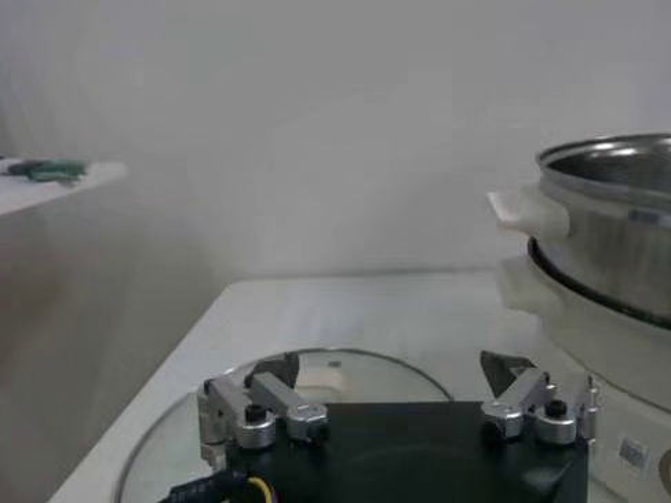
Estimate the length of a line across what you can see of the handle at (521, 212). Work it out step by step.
Actual span ≈ 4.7 cm
Edges: (495, 212), (566, 212)
Apparent span = 566 - 495 = 71 px
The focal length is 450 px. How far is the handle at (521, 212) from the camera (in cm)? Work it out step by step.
Depth = focal length · actual span / apparent span = 450 · 4.7 / 71 = 29.8 cm
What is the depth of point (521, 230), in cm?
30.5
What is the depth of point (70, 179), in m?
0.473
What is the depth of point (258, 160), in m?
0.678
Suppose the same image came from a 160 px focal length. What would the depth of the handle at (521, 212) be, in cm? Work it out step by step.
Depth = focal length · actual span / apparent span = 160 · 4.7 / 71 = 10.6 cm
